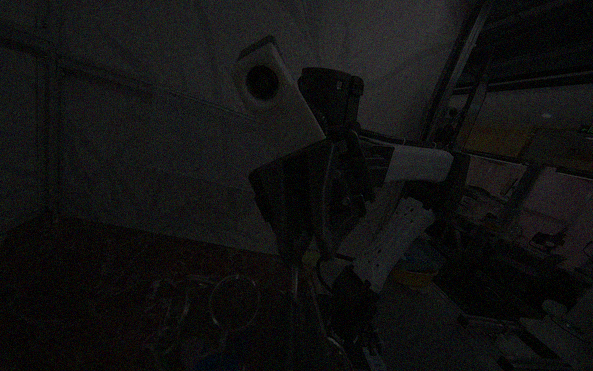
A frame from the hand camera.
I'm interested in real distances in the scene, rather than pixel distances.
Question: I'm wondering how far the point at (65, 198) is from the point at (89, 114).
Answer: Straight line: 24.1 centimetres.

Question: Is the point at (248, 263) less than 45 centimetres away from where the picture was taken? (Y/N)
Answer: N

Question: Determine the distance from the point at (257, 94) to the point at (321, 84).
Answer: About 9.9 centimetres.

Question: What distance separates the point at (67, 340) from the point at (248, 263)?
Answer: roughly 36.1 centimetres

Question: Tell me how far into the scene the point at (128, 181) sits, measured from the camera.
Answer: It's 61.0 centimetres away.

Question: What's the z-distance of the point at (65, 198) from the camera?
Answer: Roughly 59.2 centimetres.

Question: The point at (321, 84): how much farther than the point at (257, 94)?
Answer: 7.3 centimetres more distance.

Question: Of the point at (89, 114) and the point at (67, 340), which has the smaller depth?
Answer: Closer: the point at (67, 340)

